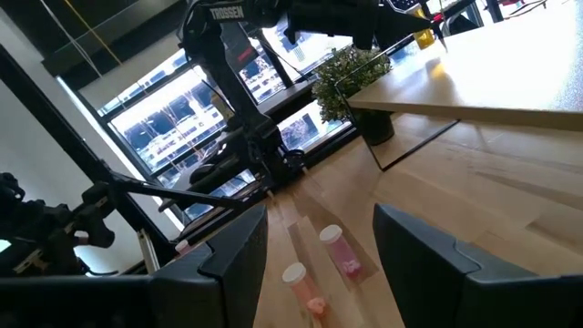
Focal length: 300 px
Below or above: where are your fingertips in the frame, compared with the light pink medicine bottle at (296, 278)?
above
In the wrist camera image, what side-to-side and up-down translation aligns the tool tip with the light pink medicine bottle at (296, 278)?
left 12 mm / down 166 mm
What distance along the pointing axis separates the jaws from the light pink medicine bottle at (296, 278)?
154 mm
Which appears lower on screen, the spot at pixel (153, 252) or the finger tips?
the spot at pixel (153, 252)
